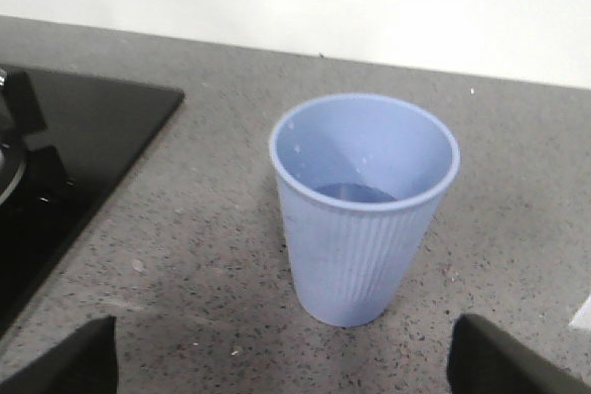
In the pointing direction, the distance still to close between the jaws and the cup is 7.8 cm.
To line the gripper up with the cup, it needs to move 2.8 cm right.
